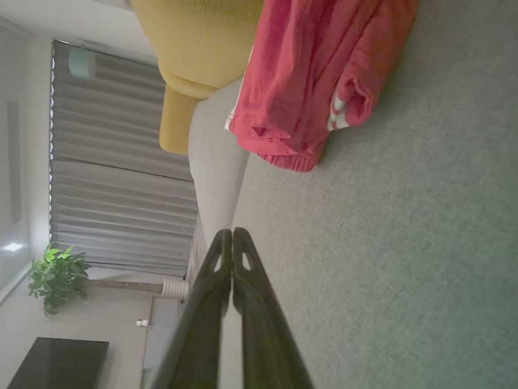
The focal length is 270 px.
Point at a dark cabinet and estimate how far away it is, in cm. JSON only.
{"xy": [56, 361], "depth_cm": 255.3}
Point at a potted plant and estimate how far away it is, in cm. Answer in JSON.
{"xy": [56, 275], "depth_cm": 329.6}
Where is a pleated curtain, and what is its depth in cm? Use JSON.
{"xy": [121, 161], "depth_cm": 373.4}
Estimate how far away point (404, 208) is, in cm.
13.8
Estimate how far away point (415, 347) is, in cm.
12.5
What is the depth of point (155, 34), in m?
0.719
